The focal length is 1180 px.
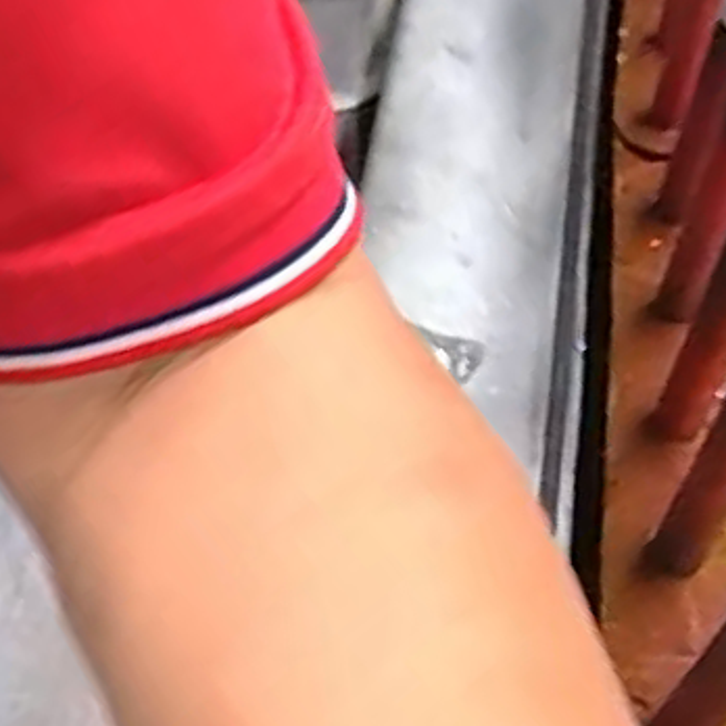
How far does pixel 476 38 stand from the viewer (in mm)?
561

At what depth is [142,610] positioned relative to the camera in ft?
0.623

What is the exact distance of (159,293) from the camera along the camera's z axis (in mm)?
207

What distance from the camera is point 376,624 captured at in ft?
0.572

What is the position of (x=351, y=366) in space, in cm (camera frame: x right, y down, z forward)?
(-0.2, 0.1, 21.6)

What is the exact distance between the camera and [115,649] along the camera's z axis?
0.644 feet

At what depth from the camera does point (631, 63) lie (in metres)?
0.515

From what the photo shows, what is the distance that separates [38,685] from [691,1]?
412 mm

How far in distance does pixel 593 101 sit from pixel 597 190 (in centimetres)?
5.0

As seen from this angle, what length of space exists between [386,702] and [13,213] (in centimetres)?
9.6

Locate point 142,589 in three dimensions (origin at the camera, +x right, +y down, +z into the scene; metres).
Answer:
(-0.036, 0.037, 0.192)

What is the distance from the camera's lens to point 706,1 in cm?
44.6

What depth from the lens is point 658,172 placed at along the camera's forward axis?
0.465 meters

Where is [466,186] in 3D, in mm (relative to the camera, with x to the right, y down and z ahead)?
(44, -74, 501)

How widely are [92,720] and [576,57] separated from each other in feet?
1.234

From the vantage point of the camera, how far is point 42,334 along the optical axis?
0.204 m
